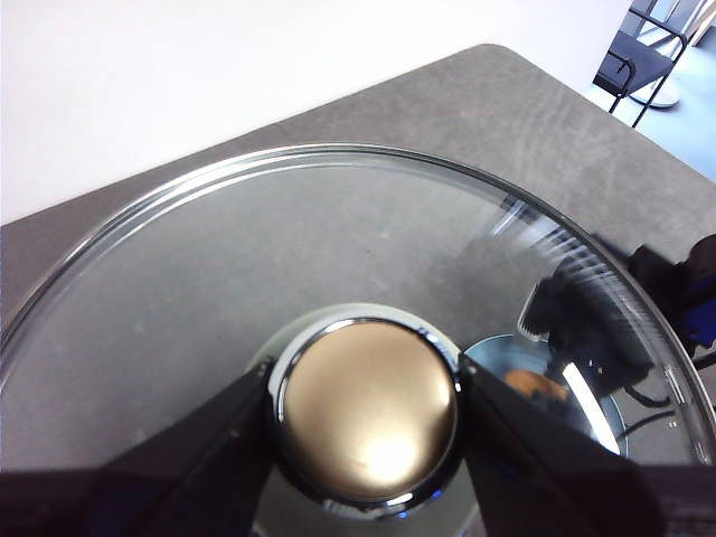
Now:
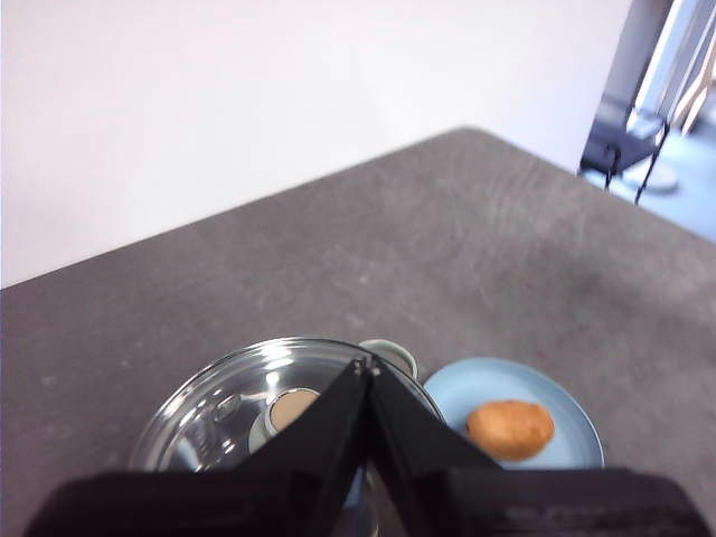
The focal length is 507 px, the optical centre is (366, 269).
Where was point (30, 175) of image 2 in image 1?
[13, 109]
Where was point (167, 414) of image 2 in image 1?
hidden
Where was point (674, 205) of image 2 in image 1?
[674, 125]
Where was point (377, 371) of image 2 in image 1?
on the gripper
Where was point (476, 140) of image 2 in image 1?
[500, 62]
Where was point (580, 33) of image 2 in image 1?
out of view
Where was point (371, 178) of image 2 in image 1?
[388, 107]
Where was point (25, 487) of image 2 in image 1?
hidden
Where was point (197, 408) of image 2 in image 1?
hidden
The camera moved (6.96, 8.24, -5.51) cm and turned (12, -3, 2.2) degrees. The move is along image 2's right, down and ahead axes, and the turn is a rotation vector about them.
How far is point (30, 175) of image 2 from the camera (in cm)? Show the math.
Match in image 1: (13, 109)
Lens distortion: small
Without the rotation = (13, 109) rotated by (-12, 3, -2.2) degrees = (60, 235)
Disparity in y = 235 - 175 = 60 px
Pixels from centre = 235 - 269 = -34 px
Depth = (focal length * move down - pixels from centre * move ahead) / disparity = (507 * 8.24 - (-34) * (-5.51)) / 60 = (4177.68 - 187.34) / 60 = 3990.34 / 60 = 66.5 cm
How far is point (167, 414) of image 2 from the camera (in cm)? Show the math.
Match in image 1: hidden, so can't triangulate
Estimated depth ≈ 40.9 cm
